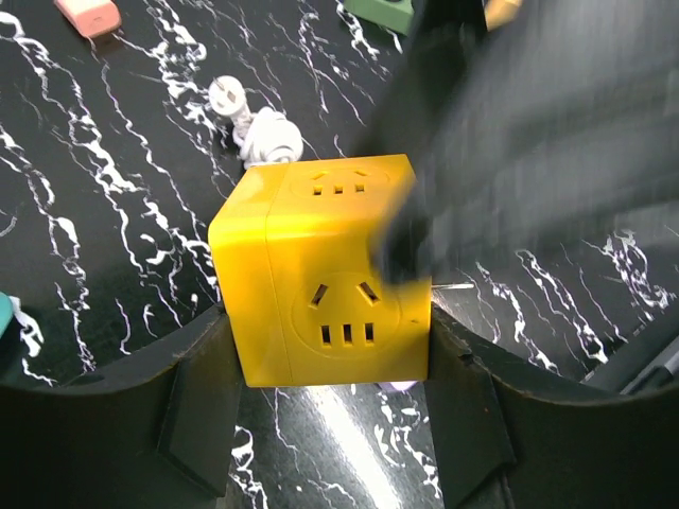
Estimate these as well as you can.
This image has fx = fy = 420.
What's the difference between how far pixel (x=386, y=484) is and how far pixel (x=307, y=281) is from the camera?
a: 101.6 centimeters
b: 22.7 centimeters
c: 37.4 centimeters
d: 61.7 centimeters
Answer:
b
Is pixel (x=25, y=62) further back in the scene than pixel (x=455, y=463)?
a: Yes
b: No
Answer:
a
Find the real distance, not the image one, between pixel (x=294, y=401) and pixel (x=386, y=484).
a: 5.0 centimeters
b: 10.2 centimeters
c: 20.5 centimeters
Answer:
b
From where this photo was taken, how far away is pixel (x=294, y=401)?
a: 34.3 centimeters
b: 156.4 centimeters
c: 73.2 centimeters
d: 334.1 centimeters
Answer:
a
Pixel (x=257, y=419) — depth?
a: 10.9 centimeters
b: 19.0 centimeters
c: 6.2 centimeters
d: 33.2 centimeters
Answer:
d
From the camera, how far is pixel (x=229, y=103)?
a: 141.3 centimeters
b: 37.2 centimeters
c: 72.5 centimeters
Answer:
b
